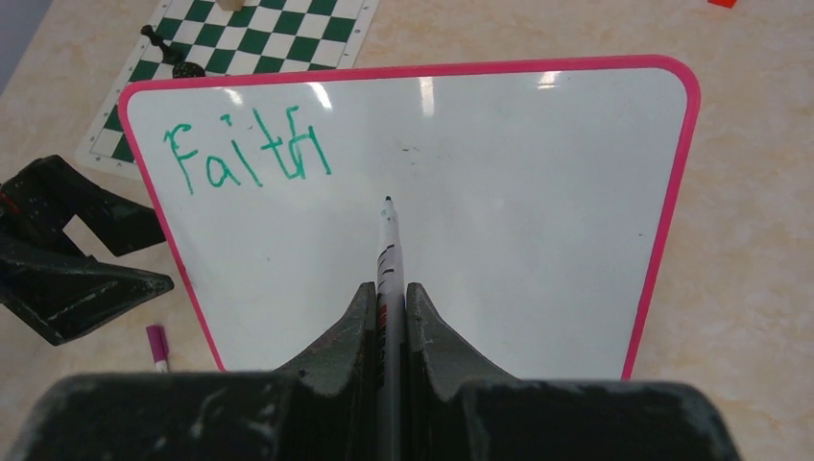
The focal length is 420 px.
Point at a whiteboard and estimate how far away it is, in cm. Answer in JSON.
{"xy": [524, 154], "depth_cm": 23.7}
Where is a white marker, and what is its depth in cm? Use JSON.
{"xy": [391, 271], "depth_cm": 14.1}
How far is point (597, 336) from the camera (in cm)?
29.2
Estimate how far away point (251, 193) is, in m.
0.288
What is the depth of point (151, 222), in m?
0.374
